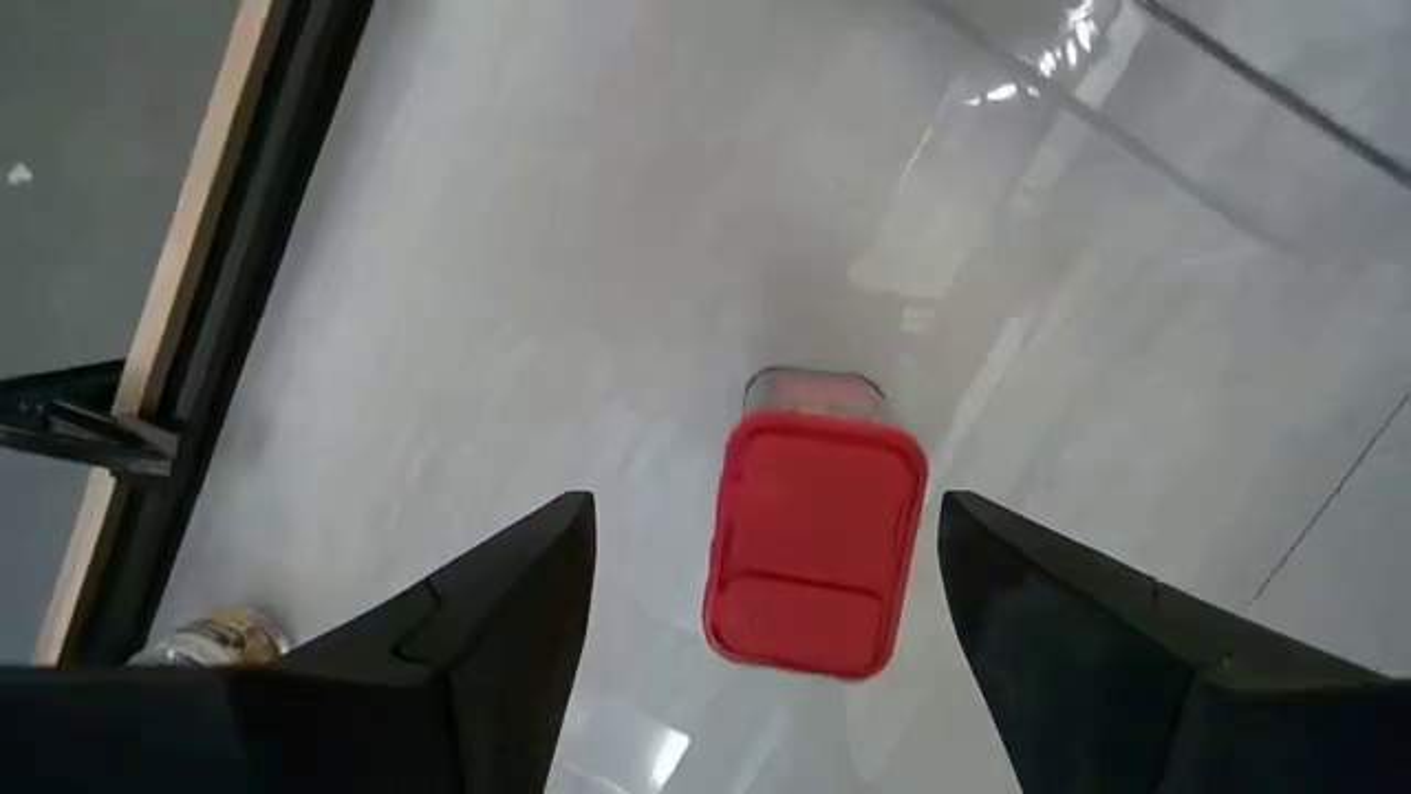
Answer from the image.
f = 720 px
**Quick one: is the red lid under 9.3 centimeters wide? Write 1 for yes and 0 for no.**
1

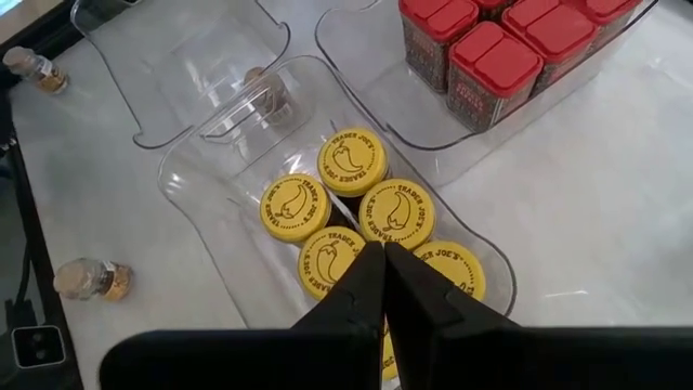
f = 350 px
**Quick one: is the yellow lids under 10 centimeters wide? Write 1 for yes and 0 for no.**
1

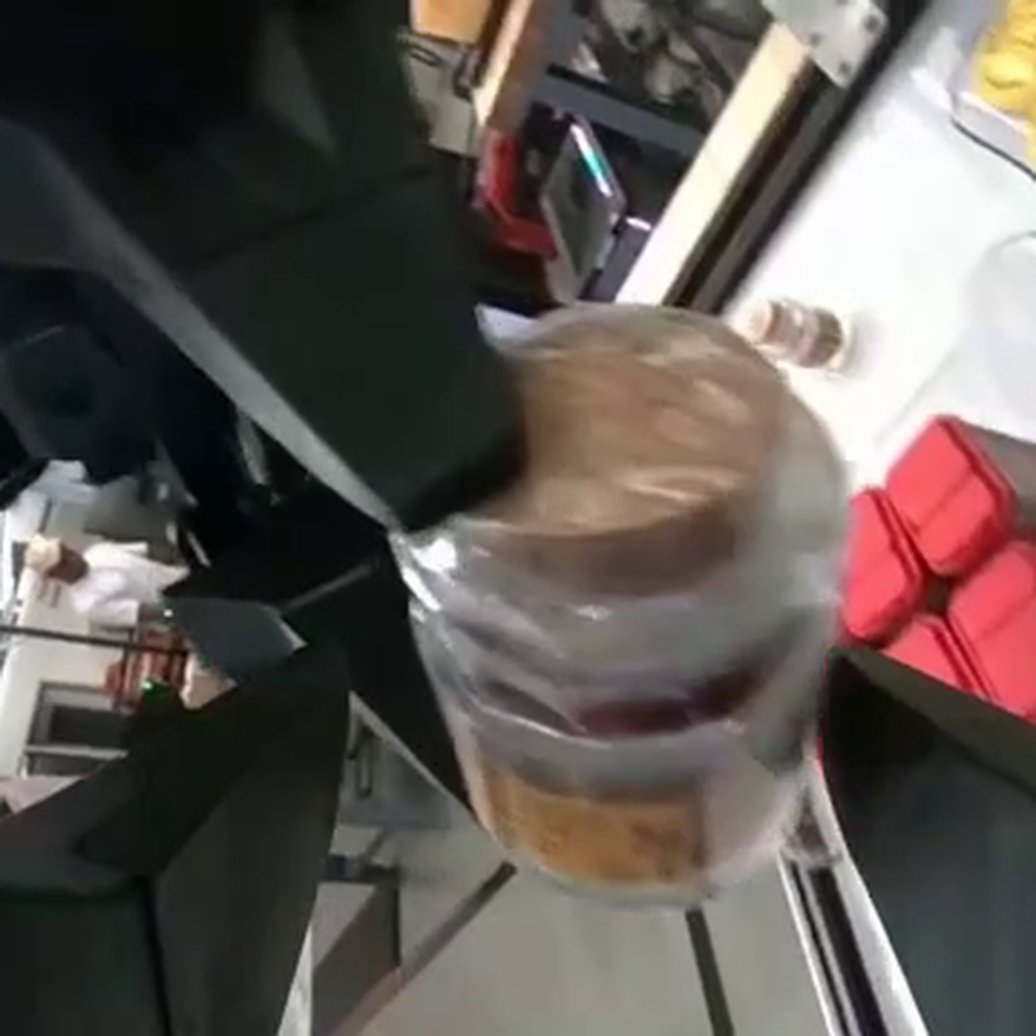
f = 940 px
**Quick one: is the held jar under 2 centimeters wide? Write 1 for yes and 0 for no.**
0

